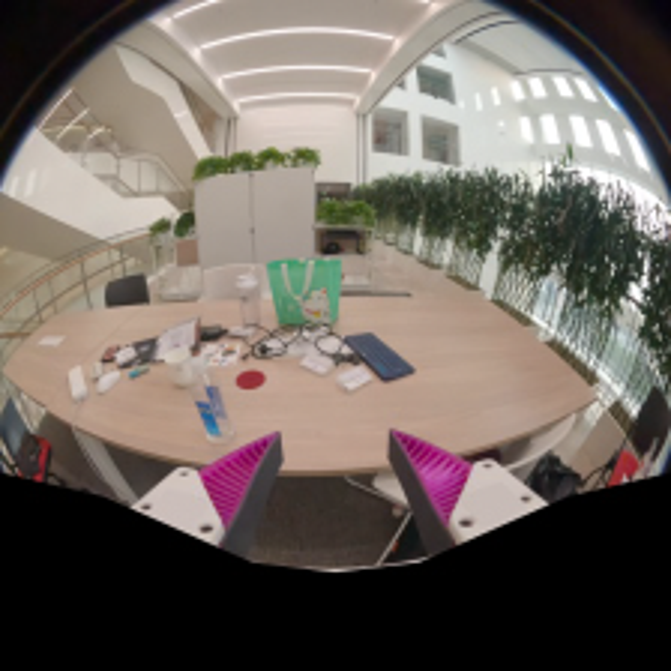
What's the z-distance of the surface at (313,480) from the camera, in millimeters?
Its depth is about 1213 mm.
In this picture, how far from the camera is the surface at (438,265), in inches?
Maybe 147.8 in.
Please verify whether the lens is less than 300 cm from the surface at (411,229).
No
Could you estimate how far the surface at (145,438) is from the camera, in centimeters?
The surface at (145,438) sits about 48.1 cm away.
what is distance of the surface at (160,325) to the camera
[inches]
About 41.3 in from the camera.
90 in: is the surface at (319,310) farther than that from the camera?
No
